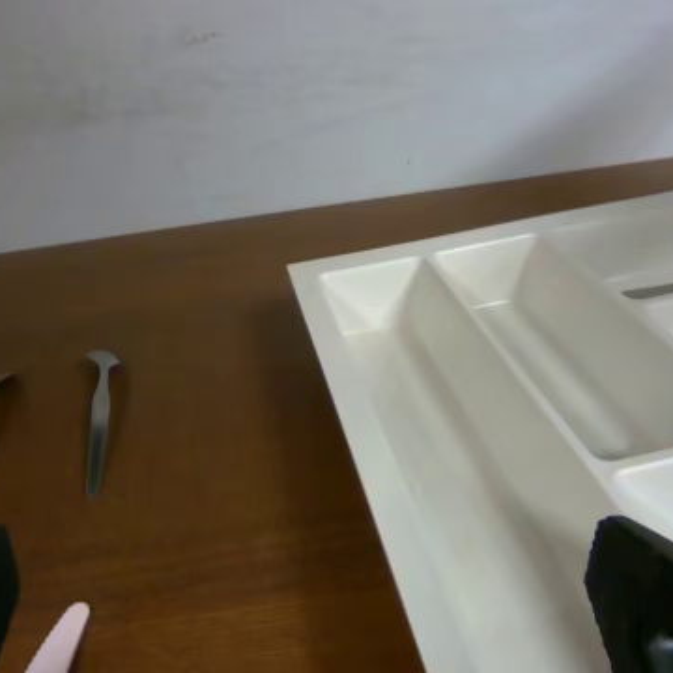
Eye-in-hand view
Compared with the fingertips, the tray at <548, 410> sits off to the side by 4 inches right.
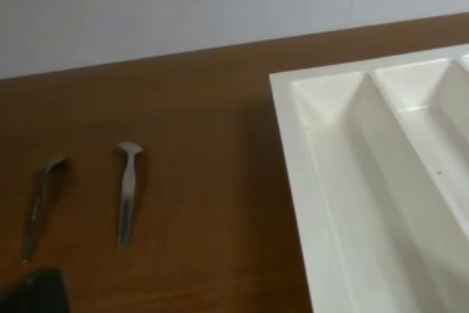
Compared with the fingertips, the metal utensil at <133, 149> sits off to the side by 6 inches left.
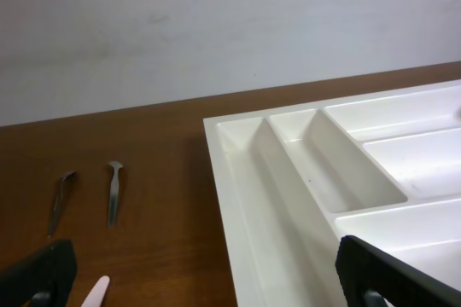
Compared with the fingertips, the metal utensil at <56, 210> sits off to the side by 8 inches left.
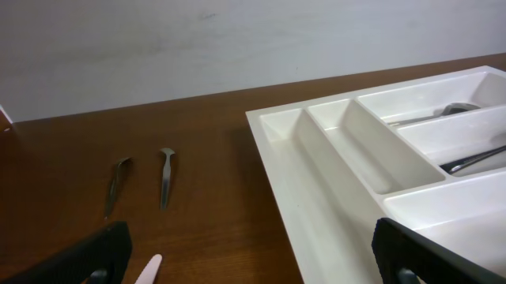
Compared with the fingertips, the tray at <356, 173> sits off to the side by 4 inches right.
